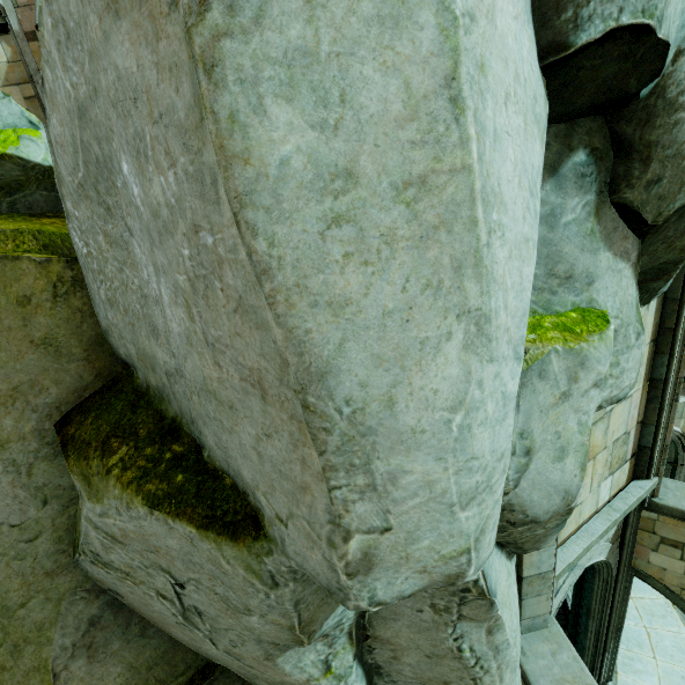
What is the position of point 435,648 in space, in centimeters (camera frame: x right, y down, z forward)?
(81, 266, 317)

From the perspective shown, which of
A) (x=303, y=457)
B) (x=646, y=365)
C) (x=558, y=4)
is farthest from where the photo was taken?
(x=646, y=365)

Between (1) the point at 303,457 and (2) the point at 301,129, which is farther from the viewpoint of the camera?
(1) the point at 303,457

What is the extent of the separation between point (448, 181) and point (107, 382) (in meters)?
3.36

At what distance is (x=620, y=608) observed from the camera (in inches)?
342

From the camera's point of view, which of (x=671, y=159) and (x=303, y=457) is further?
(x=671, y=159)

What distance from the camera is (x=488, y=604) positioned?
2.79m

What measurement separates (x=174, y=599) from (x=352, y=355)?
282cm

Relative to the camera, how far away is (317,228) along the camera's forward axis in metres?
1.28

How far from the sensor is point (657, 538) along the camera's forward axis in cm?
758

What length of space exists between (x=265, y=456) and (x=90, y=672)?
11.0 ft

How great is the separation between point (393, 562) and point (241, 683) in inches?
132

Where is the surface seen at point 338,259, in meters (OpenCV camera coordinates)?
(-0.01, -0.29, 1.30)

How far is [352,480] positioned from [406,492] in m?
0.23

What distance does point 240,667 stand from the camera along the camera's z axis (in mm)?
3357

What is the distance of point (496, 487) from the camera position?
1672mm

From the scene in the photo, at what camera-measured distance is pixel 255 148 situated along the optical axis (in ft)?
4.00

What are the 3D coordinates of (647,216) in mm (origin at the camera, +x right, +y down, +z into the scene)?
(2011, -827, 2442)

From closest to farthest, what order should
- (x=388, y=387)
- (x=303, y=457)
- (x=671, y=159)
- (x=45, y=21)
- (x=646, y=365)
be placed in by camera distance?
(x=388, y=387), (x=303, y=457), (x=45, y=21), (x=671, y=159), (x=646, y=365)

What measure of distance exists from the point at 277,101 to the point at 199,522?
7.36 ft

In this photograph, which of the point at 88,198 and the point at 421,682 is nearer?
the point at 88,198

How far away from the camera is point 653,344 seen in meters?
6.20

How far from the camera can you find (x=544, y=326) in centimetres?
236
